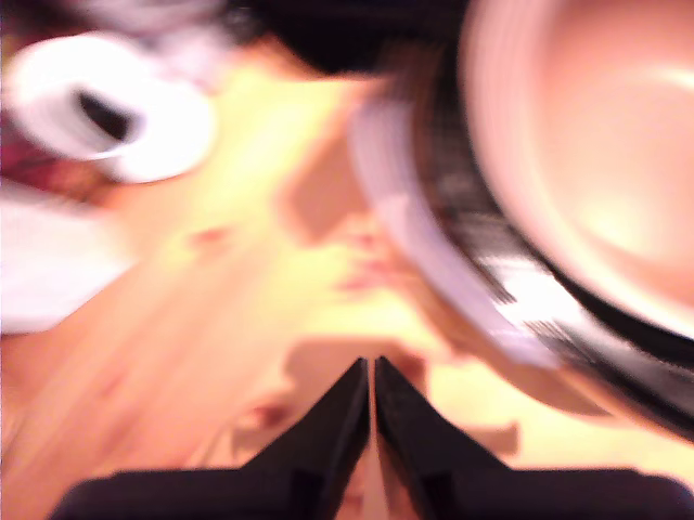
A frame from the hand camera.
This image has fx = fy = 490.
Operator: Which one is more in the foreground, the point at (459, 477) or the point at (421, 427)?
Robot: The point at (459, 477)
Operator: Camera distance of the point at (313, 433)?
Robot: 9.1 cm
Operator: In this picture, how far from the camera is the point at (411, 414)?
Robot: 9.7 cm
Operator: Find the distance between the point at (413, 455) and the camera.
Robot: 8.3 cm
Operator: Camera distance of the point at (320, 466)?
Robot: 8.0 cm
